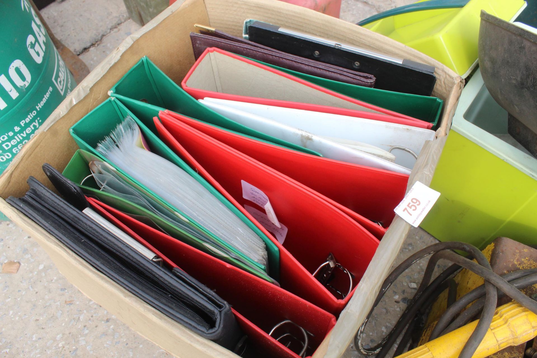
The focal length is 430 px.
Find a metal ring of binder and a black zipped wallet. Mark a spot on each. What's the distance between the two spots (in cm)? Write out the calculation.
Metal ring of binder: at (342, 269), depth ≈ 65.7 cm
Black zipped wallet: at (127, 261), depth ≈ 50.7 cm
Gap across the image ≈ 27.9 cm
Depth gap = 65.7 − 50.7 = 15.0 cm
Total distance = √(gap across the image² + depth gap²) = √(27.9² + 15.0²) = 31.7 cm
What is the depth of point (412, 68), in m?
0.623
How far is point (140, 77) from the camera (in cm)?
70.1
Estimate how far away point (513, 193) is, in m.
0.686
